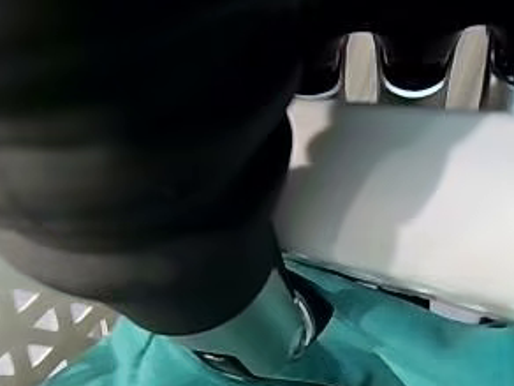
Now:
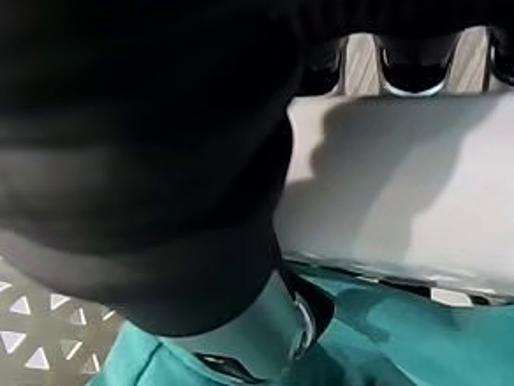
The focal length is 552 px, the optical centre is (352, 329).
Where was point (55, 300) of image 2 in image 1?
hidden
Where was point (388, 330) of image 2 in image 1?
moved
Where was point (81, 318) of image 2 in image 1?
hidden
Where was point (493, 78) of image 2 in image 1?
on the gripper
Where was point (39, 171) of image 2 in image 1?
on the gripper
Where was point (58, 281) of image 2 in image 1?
on the gripper
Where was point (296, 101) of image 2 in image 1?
on the gripper
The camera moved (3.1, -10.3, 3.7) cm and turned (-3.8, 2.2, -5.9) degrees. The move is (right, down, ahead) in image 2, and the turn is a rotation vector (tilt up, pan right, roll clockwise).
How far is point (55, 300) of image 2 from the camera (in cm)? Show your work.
In image 1: hidden, so can't triangulate
Depth by eye ≈ 15.8 cm
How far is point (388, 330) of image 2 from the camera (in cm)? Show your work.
In image 1: it moved, so can't triangulate
Depth by eye ≈ 10.9 cm
